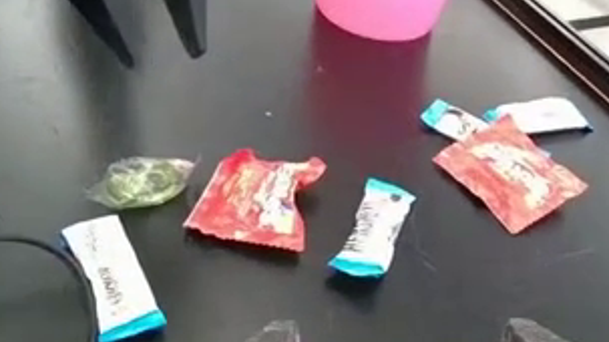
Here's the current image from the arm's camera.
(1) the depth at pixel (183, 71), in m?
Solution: 0.513 meters
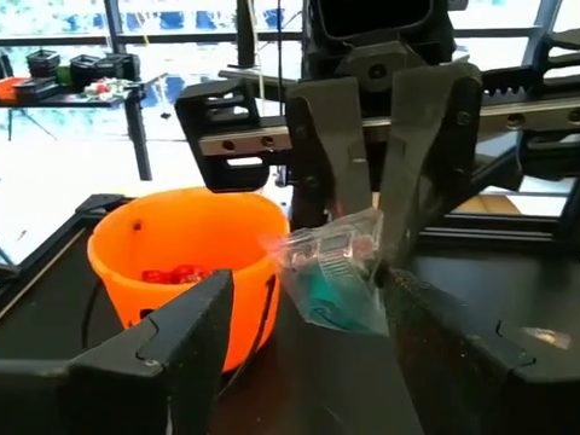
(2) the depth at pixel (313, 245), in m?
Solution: 0.133 meters
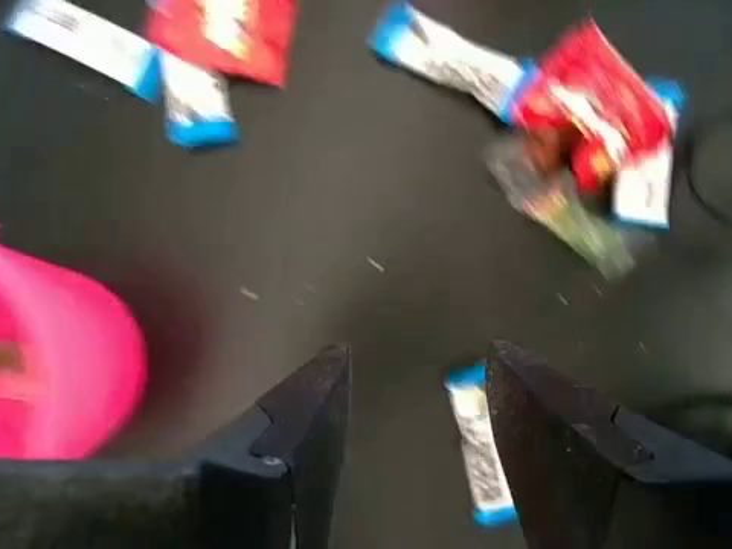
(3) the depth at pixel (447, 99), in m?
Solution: 0.302 meters
